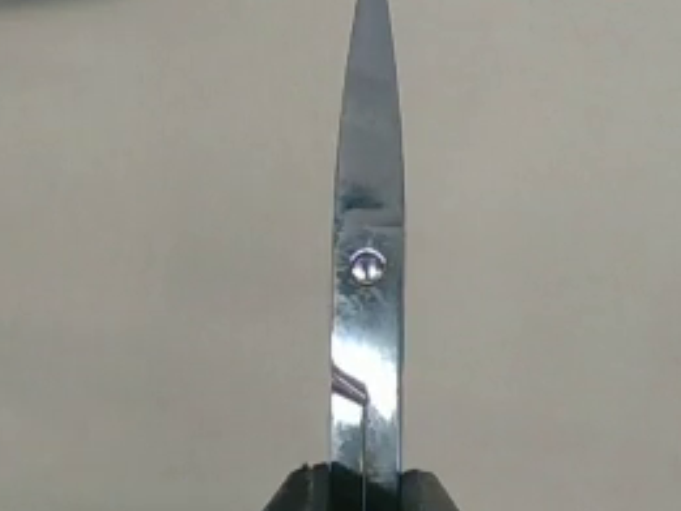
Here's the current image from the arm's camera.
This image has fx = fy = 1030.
In this picture, how far from the camera is the point at 549,449? Answer in a sentence.
Its depth is about 26.8 centimeters.

distance from camera to the point at 567,92? Tell me briefly.
26.7 centimeters.

Distance of the point at 194,353 from the lens? Tell me briefly.
27.1 centimeters.

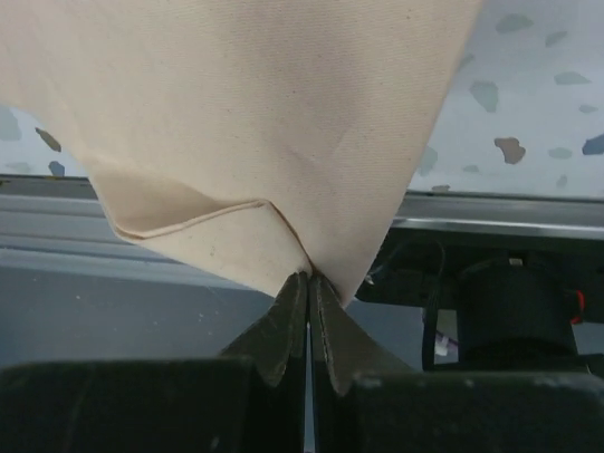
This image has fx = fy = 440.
In this picture, how far from the camera is the point at 105,82? Answer in a sentence.
Its depth is about 21.7 centimeters.

distance from camera to the point at 49,182? Tell me briefly.
32.0 centimeters.

Distance of the point at 322,336 from the lens? Tell me briefly.
8.8 centimeters.

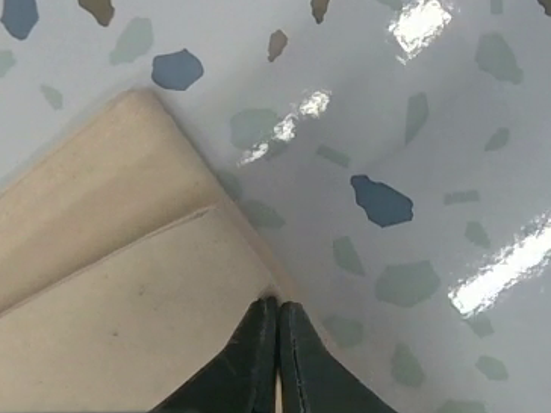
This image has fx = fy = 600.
In this picture, how far from the camera is the point at 189,55? Answer in a sentence.
Its depth is about 18.3 centimeters.

distance from camera to the point at 383,132? Tell me briefly.
18.1 centimeters.

Distance of the point at 24,108 from the lens? Tell me briefly.
19.2 centimeters.

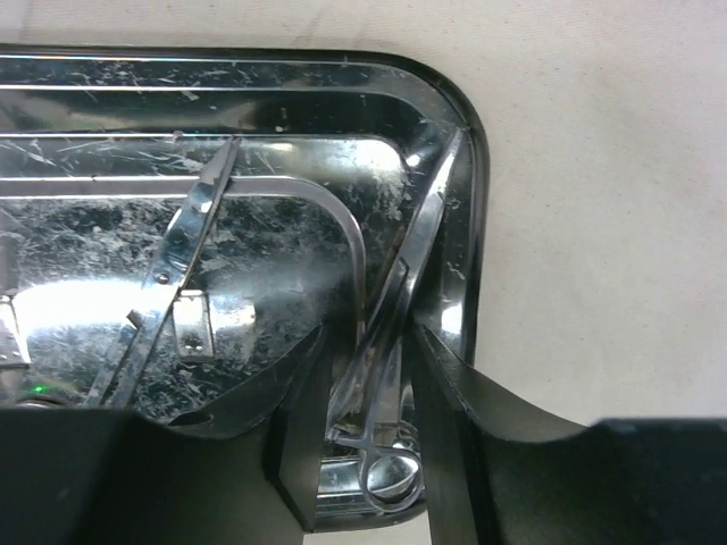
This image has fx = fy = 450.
In this picture, how far from the camera is the point at 680,286? Answer in a sentence.
Its depth is about 16.2 centimeters.

distance from camera to the point at 687,236? Tell me briefly.
15.6 centimeters.

Distance of the point at 157,73 from the lens? Tell me briefly.
12.0 centimeters.

